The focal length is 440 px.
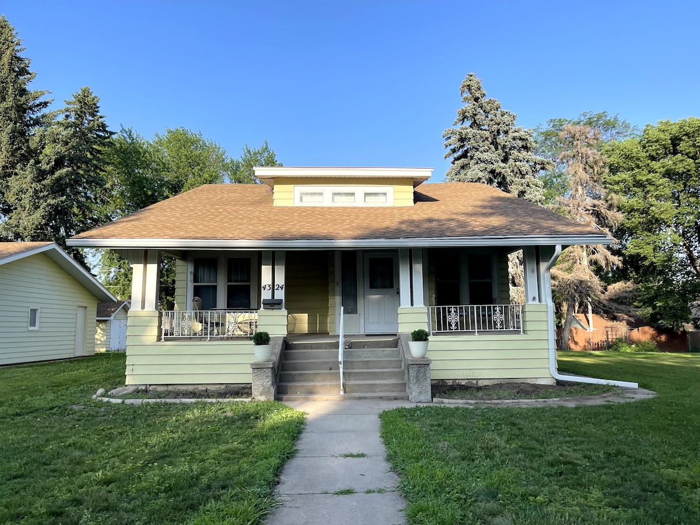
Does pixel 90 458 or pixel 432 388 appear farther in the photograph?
pixel 432 388

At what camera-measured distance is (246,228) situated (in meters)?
9.23

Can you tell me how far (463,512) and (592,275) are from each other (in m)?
24.2

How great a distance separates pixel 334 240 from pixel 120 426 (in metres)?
4.66

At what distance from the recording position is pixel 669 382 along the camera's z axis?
9.46 m

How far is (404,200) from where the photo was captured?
11281 millimetres

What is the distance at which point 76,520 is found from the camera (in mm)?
3023

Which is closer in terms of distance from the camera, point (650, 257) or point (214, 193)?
point (214, 193)

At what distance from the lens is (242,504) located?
314 cm

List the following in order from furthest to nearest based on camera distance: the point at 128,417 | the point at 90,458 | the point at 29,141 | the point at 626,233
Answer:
the point at 626,233 > the point at 29,141 > the point at 128,417 > the point at 90,458

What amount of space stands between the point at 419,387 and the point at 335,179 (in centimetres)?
598

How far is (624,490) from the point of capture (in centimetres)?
342

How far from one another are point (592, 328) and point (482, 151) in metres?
13.2

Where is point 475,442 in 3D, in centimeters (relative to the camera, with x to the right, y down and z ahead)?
(133, 191, 466)

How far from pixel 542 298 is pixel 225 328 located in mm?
6676

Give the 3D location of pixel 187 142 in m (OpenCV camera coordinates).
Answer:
(-12.06, -8.94, 32.62)

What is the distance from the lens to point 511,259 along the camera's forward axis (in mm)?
22953

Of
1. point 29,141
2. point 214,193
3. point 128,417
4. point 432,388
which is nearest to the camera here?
point 128,417

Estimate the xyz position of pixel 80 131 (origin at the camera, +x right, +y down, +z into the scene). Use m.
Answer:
(-15.54, -7.56, 25.36)

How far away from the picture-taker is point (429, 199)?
12.1 m

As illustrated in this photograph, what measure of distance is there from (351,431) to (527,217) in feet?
21.9

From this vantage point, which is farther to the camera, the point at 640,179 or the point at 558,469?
the point at 640,179

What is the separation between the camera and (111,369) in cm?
1214
